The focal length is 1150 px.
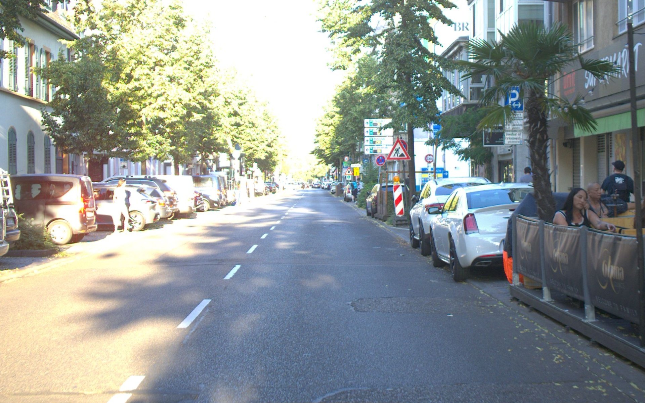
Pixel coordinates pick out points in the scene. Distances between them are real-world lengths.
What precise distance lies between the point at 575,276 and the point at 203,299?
18.1ft

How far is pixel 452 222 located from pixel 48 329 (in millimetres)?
9106

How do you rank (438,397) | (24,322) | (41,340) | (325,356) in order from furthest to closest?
(24,322) → (41,340) → (325,356) → (438,397)

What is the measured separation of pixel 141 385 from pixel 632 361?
409 cm

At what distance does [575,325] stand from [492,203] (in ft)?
21.6

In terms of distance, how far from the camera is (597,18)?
102ft

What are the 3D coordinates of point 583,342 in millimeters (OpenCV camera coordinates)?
(2520, 1380, 11042)

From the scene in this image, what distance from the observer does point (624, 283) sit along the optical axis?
9.65 meters

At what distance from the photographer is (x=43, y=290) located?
16985 millimetres

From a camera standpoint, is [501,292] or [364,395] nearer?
[364,395]

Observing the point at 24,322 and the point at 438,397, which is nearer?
the point at 438,397

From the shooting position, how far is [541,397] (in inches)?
326

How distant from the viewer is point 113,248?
27.8 meters

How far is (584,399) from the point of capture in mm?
8157

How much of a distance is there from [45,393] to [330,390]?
2.11 metres

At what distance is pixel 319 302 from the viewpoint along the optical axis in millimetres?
14743

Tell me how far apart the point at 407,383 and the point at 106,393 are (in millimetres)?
2272

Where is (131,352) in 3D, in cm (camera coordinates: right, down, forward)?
(-171, 139, 1042)

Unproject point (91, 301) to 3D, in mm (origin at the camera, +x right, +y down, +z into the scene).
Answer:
(-3022, 1358, 15183)

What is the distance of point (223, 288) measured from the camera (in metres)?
16.6

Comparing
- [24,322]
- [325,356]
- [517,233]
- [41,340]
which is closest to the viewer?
[325,356]

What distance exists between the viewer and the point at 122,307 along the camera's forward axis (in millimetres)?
14303

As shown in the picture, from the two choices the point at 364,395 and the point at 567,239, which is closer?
the point at 364,395
